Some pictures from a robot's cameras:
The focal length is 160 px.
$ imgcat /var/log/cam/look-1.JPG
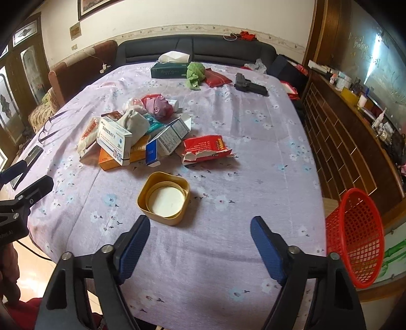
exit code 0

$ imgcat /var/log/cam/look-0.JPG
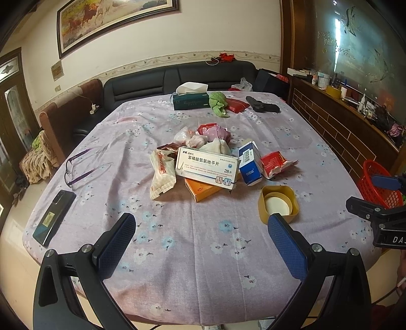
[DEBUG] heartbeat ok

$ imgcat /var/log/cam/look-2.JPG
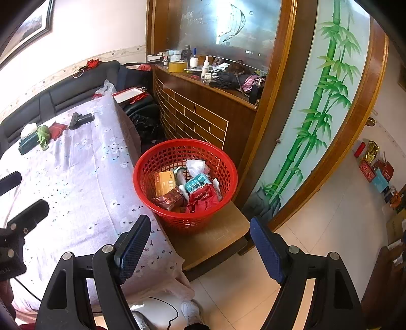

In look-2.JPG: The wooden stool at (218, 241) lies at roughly 40.0cm from the camera.
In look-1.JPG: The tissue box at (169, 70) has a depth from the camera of 46.6cm.
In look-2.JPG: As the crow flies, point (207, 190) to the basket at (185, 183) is 8.7cm.
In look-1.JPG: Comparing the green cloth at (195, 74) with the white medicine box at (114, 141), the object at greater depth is the green cloth.
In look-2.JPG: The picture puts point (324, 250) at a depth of 89.8cm.
